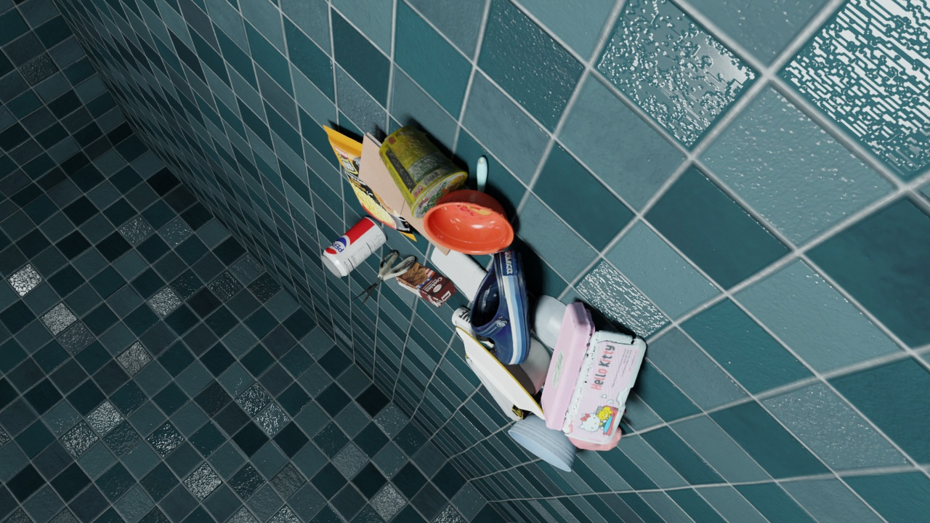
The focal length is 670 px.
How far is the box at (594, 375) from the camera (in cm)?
97.4
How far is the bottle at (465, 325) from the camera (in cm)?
132.4
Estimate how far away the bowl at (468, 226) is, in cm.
94.5
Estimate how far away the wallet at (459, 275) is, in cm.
118.0
